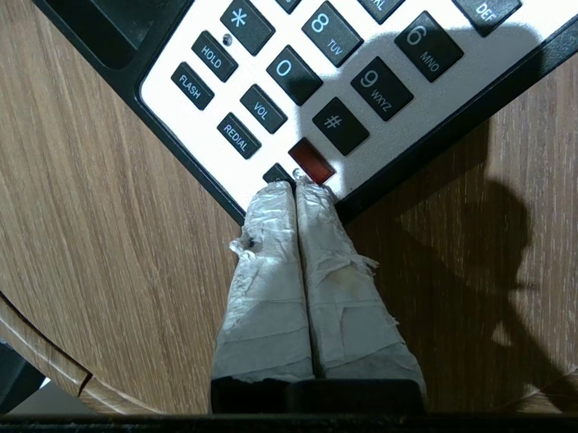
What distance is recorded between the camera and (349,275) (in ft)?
0.293

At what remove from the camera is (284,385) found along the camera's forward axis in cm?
6.8

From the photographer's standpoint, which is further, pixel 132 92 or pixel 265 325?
pixel 132 92

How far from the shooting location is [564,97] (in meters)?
0.136

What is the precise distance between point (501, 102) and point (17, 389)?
484 mm

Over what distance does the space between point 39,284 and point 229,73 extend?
0.171m

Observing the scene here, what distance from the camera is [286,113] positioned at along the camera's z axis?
0.386 feet

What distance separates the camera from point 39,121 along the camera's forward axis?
18.0 centimetres

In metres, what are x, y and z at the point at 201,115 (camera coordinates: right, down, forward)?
(-0.029, -0.034, 0.127)

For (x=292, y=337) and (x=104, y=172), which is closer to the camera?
(x=292, y=337)

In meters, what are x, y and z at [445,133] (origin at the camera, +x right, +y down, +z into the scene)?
(0.042, -0.022, 0.108)

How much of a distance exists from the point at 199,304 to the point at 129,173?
7.2cm

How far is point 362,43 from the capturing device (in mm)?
104

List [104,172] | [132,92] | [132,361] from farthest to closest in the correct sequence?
[132,361] → [104,172] → [132,92]

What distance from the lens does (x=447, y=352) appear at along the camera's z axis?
0.169 meters

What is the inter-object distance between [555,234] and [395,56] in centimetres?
9.6

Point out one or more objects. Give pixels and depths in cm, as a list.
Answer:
- red button (312,161): 12.1 cm
- keypad (330,72): 10.9 cm

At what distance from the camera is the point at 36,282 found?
0.206 metres
